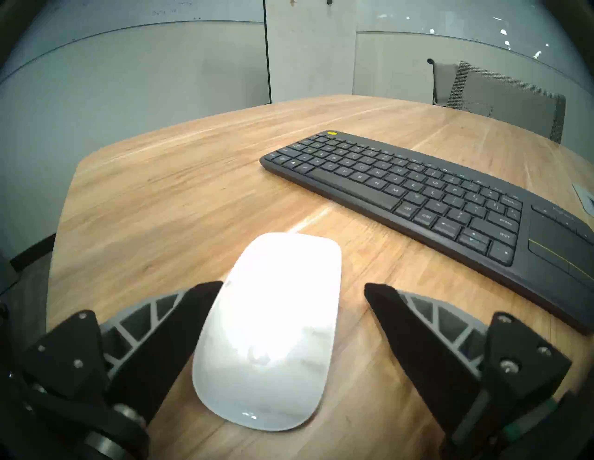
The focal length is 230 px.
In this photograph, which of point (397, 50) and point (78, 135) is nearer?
point (78, 135)

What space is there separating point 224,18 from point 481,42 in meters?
2.196

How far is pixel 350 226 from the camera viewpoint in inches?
6.99

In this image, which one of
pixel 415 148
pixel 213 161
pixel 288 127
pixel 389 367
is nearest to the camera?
pixel 389 367

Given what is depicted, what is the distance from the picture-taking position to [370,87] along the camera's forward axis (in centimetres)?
244.4

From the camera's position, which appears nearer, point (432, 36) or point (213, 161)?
point (213, 161)

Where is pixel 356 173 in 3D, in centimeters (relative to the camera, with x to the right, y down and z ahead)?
(6.1, -5.0, 21.5)

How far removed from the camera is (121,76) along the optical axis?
1229mm

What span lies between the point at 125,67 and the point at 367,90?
7.915ft

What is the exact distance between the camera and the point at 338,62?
2.145 metres

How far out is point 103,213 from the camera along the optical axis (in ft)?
0.673

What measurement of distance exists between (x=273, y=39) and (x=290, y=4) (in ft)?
1.108

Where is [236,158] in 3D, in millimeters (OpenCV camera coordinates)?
(-79, -94, 309)

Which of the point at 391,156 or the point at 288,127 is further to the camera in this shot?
the point at 288,127

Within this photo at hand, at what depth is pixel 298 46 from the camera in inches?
68.97

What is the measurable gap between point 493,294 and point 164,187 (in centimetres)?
30.9

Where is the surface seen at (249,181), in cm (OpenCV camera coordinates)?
(-4.9, -4.9, 24.8)

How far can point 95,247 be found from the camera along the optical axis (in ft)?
0.537

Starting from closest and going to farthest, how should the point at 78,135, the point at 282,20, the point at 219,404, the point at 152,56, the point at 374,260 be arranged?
the point at 219,404 → the point at 374,260 → the point at 78,135 → the point at 152,56 → the point at 282,20

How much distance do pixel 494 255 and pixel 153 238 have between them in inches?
9.64

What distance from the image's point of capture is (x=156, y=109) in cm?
150.0

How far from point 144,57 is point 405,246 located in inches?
75.99

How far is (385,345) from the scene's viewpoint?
0.334 ft
